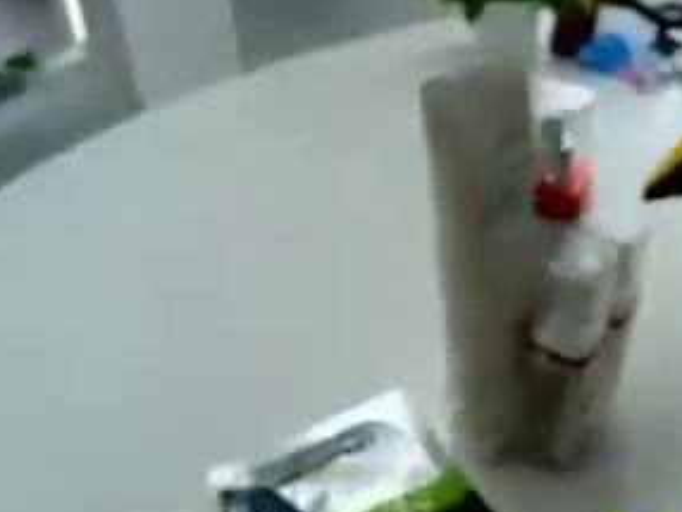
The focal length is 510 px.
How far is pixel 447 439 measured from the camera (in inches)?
9.62

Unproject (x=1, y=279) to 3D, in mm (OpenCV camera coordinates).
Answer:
(-410, 16, 510)

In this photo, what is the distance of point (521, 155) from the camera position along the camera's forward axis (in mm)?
161

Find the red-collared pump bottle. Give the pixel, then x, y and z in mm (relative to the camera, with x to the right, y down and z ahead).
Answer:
(566, 265), at (78, 2, 164)

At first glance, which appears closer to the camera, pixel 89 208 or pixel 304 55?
pixel 89 208

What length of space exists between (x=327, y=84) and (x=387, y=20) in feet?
6.290

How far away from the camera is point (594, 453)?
0.718 feet

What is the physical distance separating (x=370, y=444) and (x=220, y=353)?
0.133m

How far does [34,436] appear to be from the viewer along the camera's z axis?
0.293 metres

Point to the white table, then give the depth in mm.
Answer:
(120, 325), 384 mm

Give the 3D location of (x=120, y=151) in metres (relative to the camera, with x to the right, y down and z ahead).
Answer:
(-0.389, -0.192, 0.825)

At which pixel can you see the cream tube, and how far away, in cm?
[478, 256], 15.9 cm

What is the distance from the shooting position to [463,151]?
0.138 meters

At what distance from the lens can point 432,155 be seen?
0.140 meters

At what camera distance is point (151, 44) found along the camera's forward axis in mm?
2366

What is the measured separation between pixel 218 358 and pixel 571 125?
0.848 ft

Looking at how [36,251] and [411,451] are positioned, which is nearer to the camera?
[411,451]

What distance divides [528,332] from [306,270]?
23.8 centimetres

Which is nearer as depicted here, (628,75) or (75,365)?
(75,365)

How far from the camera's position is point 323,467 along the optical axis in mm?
243
